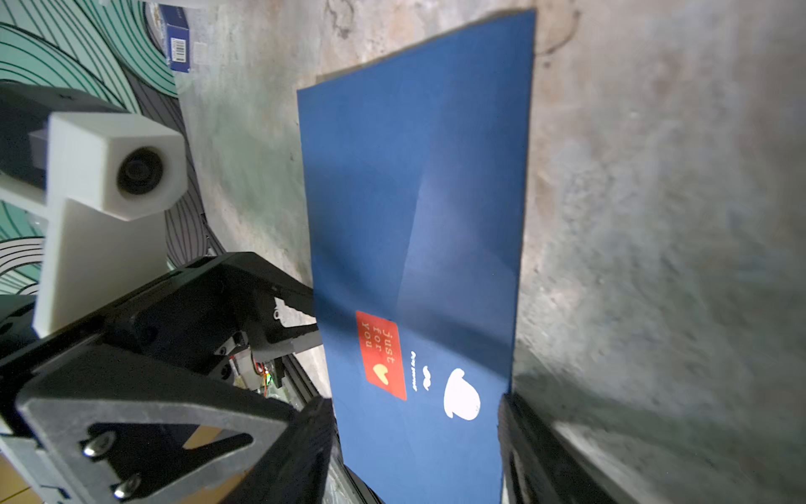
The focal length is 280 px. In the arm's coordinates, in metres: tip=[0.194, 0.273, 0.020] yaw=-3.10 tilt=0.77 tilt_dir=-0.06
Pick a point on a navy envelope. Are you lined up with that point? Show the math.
Navy envelope: at (415, 128)
Going straight down, the gripper lands at: (449, 375)
Offset right in the picture ≈ -0.019 m
Offset up in the picture ≈ 0.082 m
Picture right, in the arm's axes = (cos(yaw), sin(yaw)) = (cos(-3.10), sin(-3.10)) = (-0.999, -0.042)
Picture up, in the arm's axes = (-sin(yaw), cos(yaw)) = (0.042, -0.999)
Move = offset right × picture right + offset up × picture up = -0.019 × (-0.999, -0.042) + 0.082 × (0.042, -0.999) = (0.022, -0.081) m
New position = tip + move = (0.194, 0.273) + (0.022, -0.081) = (0.216, 0.192) m
Distance to move = √(0.022² + (-0.081)²) = 0.084 m
Lined up (within 0.02 m)? 0.084 ≥ 0.02, so no
